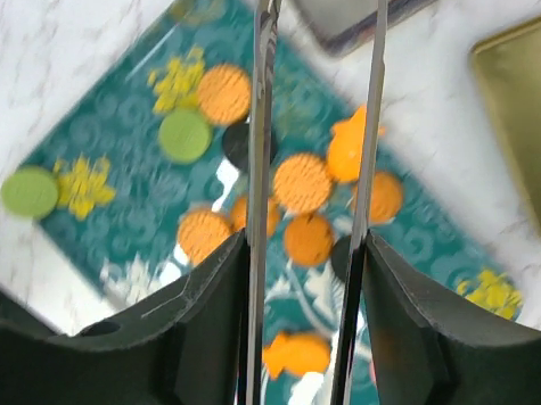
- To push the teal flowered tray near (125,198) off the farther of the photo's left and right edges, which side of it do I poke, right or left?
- left
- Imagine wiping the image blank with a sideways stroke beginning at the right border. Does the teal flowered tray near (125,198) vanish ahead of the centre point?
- no
